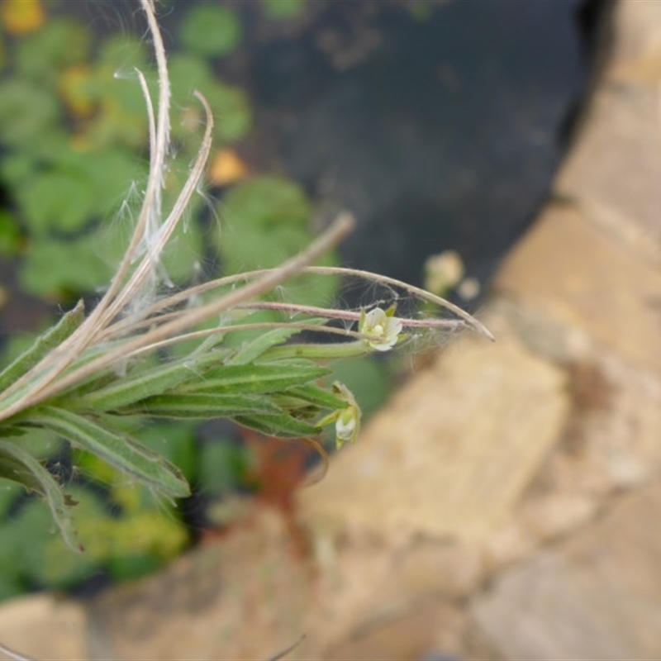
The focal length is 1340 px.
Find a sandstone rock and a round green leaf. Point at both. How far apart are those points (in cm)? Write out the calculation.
Sandstone rock: pixel (449, 444), depth ≈ 178.6 cm
Round green leaf: pixel (56, 202), depth ≈ 185.2 cm
Gap across the image ≈ 63.0 cm
Depth gap = 185.2 − 178.6 = 6.6 cm
Total distance = √(gap across the image² + depth gap²) = √(63.0² + 6.6²) = 63.3 cm
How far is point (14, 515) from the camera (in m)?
1.697
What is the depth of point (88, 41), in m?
2.007
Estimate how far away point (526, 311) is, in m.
1.879
